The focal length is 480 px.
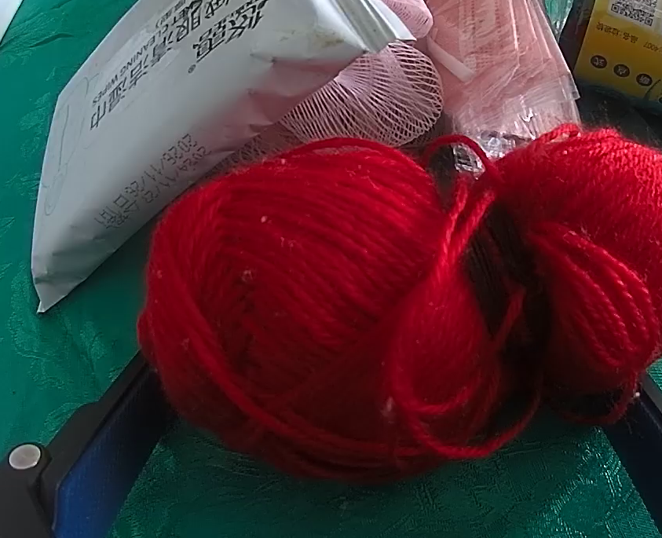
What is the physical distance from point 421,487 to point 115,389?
2.73 inches

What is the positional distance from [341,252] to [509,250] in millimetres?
28

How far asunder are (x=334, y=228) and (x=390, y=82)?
5.3cm

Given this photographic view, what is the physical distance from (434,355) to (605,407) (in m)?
0.045

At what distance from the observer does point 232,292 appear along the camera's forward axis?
0.228ft

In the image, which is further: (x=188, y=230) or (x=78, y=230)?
(x=78, y=230)

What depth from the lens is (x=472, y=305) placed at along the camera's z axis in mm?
71

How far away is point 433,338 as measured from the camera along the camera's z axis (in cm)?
6.6

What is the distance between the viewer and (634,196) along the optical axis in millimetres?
70

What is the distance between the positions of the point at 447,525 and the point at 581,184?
0.251ft

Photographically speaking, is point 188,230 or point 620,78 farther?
point 620,78

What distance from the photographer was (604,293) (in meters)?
0.067

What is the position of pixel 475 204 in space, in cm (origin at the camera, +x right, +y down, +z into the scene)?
(2.3, -1.0, 7.3)

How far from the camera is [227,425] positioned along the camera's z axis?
0.250 ft

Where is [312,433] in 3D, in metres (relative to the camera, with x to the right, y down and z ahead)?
(-0.003, 0.025, 0.072)

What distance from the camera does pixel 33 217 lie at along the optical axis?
0.153m

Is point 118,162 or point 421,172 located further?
point 118,162

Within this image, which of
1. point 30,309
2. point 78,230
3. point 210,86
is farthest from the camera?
point 30,309

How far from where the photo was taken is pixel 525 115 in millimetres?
100

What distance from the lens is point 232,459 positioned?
107 mm

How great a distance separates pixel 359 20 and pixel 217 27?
1.34 inches

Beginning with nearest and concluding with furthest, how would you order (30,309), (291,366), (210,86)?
(291,366) → (210,86) → (30,309)

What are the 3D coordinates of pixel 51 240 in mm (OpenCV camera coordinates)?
(-77, -6, 117)
